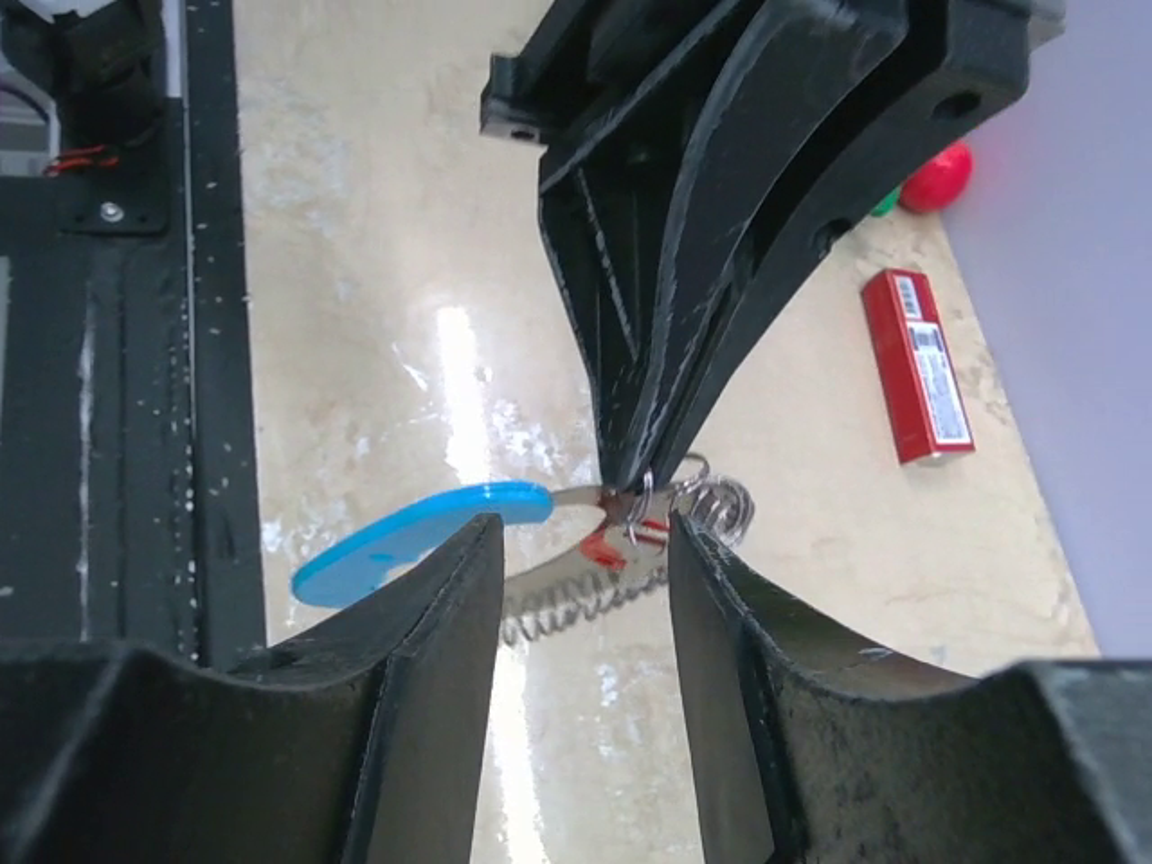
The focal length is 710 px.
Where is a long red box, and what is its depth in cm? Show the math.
Pixel: (922, 395)
Opposite edges: (881, 372), (949, 355)
Apparent size = sqrt((949 - 881)^2 + (372 - 355)^2) = 70 px
True size: about 6.2 cm
Distance = focal length * true size / apparent size = 710 * 6.2 / 70 = 62.9 cm
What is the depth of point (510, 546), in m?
0.529
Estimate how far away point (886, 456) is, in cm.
65.3
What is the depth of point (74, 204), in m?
0.512
